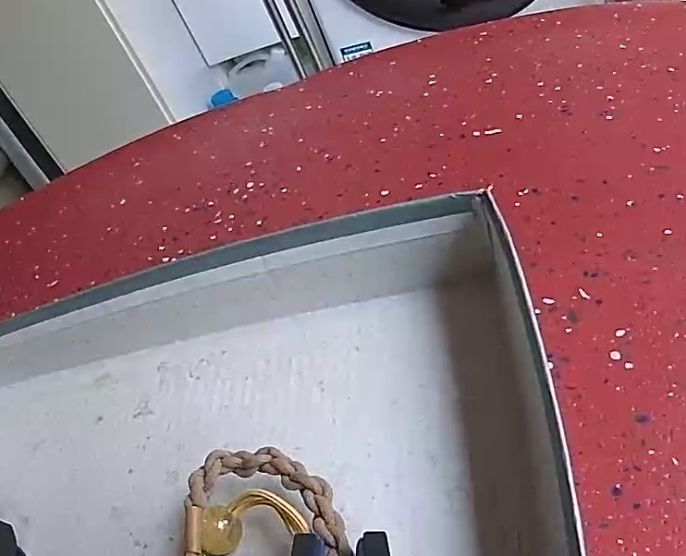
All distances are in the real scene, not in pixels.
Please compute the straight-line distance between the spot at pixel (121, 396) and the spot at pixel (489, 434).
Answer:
133 millimeters
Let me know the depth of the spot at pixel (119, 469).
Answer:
173 millimeters
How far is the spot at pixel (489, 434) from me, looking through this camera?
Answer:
144 millimeters
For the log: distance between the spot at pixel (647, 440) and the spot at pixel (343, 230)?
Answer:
106 millimeters
